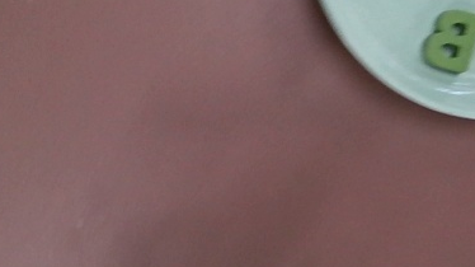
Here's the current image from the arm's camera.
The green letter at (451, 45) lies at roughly 26.1 cm from the camera.
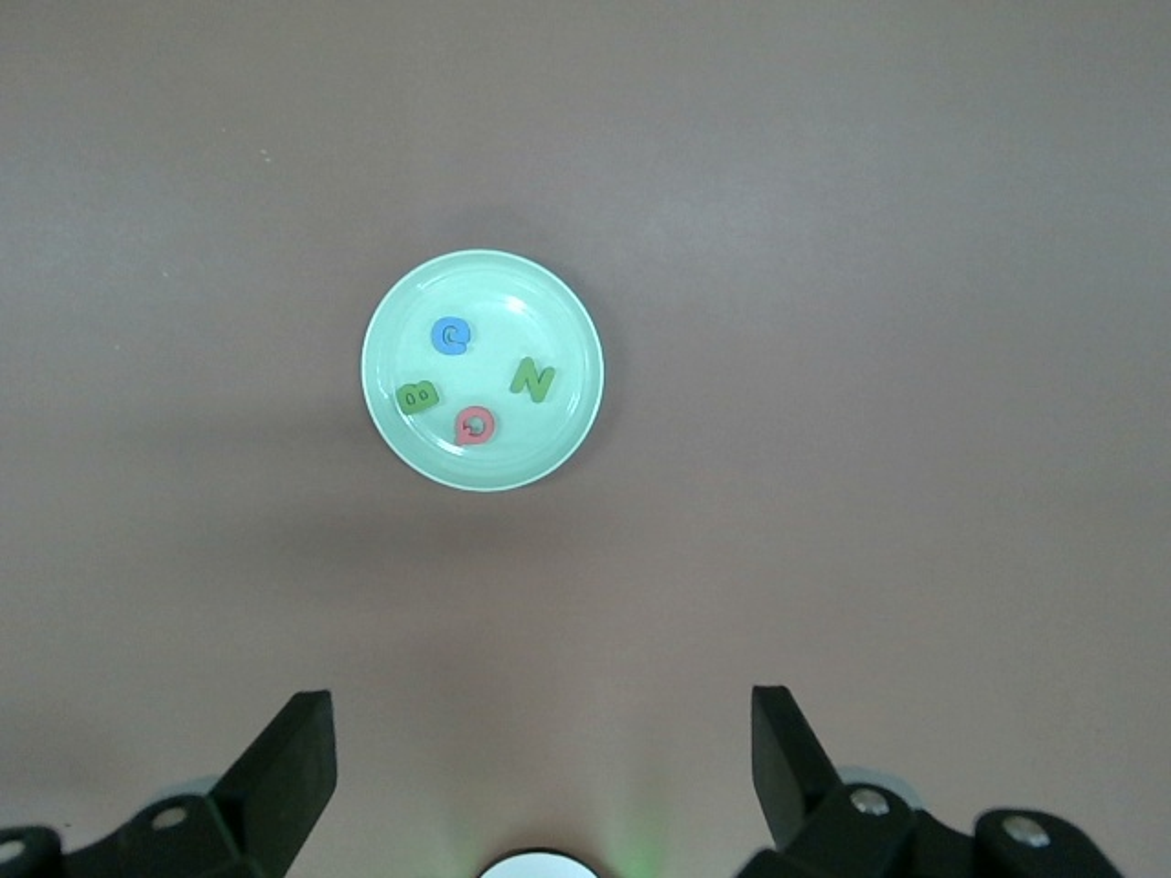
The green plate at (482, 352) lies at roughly 60.0 cm from the camera.
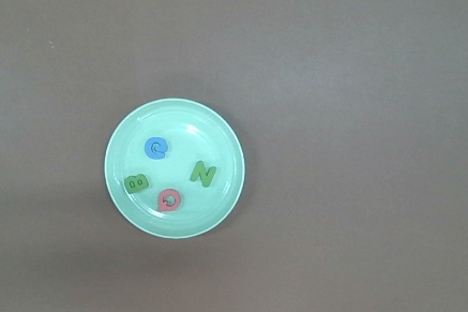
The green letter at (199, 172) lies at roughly 60.7 cm from the camera.
